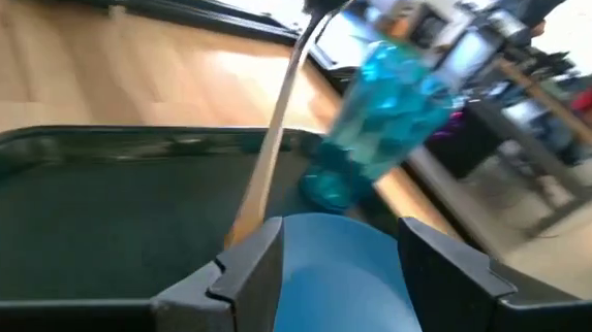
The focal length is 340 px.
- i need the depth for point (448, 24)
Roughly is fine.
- 475 cm
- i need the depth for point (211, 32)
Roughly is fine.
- 51 cm
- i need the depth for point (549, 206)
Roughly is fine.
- 276 cm
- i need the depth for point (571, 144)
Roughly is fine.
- 264 cm
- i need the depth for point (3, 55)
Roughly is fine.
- 30 cm
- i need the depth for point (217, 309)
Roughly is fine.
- 5 cm
